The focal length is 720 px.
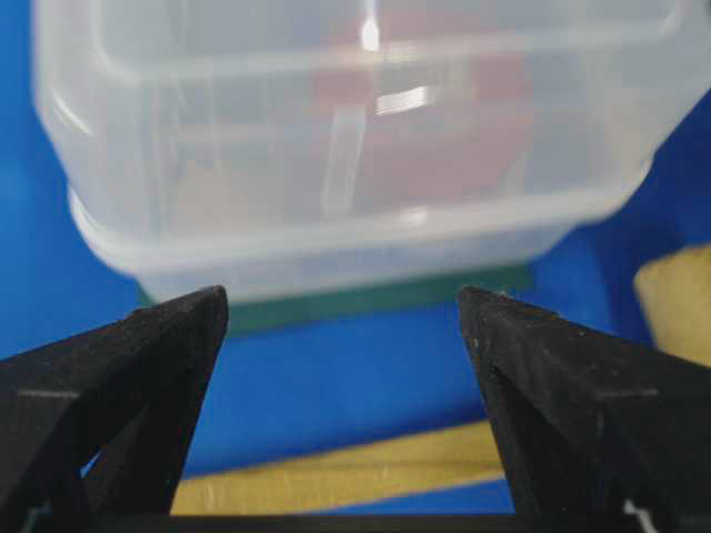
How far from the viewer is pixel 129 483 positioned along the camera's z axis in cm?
11.8

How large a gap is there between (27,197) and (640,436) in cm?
29.0

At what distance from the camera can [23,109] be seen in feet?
1.065

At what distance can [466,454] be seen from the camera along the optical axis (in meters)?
0.271

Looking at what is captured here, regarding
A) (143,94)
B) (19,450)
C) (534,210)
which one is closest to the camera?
(19,450)

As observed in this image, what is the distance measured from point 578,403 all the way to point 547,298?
22.0 centimetres

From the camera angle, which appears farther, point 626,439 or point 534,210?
point 534,210

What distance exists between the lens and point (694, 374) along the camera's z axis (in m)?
0.094

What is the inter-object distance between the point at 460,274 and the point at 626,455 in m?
0.229

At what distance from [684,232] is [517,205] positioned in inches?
4.57

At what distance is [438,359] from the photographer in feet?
0.970

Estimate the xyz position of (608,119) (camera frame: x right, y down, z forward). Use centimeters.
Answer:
(7.6, -4.7, 21.4)

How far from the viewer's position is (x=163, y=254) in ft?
0.722

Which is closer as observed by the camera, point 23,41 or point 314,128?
point 314,128

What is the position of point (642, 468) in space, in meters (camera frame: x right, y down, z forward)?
(0.032, 0.021, 0.078)

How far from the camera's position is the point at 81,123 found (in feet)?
0.557

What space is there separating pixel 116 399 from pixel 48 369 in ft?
0.033

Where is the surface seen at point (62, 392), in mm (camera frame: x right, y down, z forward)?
(-36, 14, 90)

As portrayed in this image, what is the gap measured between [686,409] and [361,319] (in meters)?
0.219

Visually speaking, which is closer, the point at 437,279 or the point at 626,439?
the point at 626,439

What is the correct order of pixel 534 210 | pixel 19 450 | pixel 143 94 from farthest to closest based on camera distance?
1. pixel 534 210
2. pixel 143 94
3. pixel 19 450

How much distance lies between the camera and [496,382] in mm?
137

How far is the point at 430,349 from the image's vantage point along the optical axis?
29.7 centimetres
